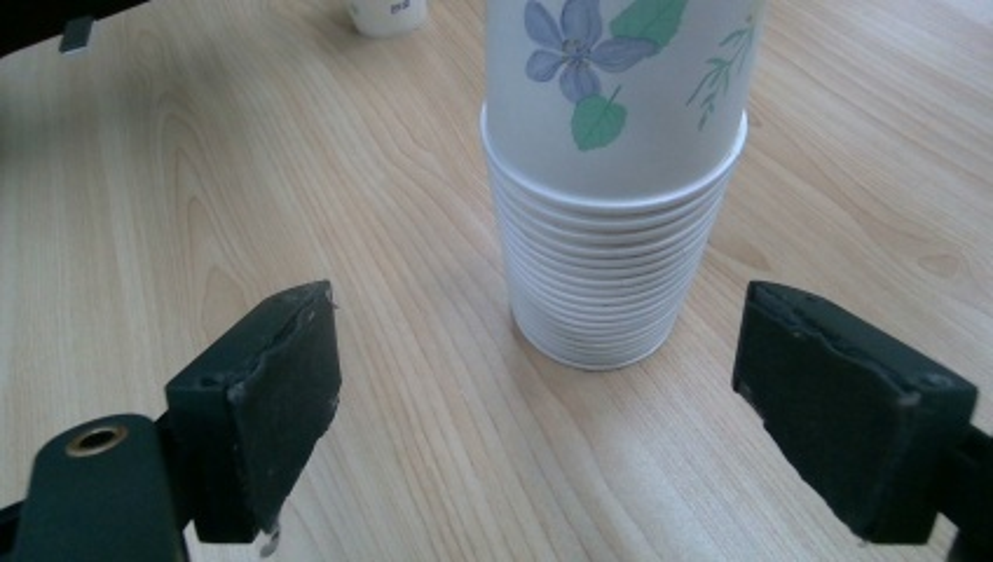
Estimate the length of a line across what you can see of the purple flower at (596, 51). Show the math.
Physical span ≈ 2.4 cm
Endpoints: (535, 51), (654, 51)
Span in pixels = 654 − 535 = 119 px
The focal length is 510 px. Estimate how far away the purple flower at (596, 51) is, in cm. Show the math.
Distance from the camera = focal length × physical span / span in pixels = 510 × 2.4 / 119 = 10.3 cm
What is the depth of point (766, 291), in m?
0.086
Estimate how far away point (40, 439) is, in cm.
22.1
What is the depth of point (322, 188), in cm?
28.2
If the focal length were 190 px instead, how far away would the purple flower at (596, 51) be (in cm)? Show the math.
Distance from the camera = focal length × physical span / span in pixels = 190 × 2.4 / 119 = 3.8 cm
